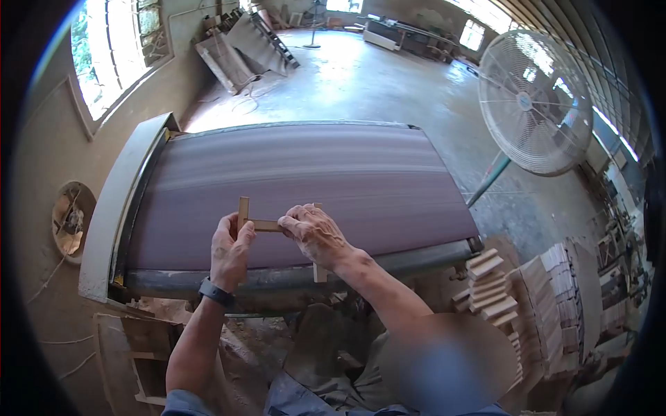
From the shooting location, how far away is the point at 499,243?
701 mm

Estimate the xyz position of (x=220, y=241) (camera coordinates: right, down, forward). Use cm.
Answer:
(-17.5, 4.5, 28.4)

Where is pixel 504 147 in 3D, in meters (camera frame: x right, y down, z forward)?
(0.704, -0.270, 0.655)

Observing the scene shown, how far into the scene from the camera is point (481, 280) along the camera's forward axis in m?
0.47

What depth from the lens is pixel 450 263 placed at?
18.72 inches

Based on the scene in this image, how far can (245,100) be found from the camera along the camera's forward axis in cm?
222.8

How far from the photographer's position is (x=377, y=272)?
0.31 meters

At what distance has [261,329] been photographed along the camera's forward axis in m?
0.97

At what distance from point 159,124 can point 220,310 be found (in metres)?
0.74

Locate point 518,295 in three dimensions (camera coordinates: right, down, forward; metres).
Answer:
(0.726, 0.334, 0.563)

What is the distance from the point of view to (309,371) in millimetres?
399

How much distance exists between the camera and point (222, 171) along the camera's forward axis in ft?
1.60

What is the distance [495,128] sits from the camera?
673mm
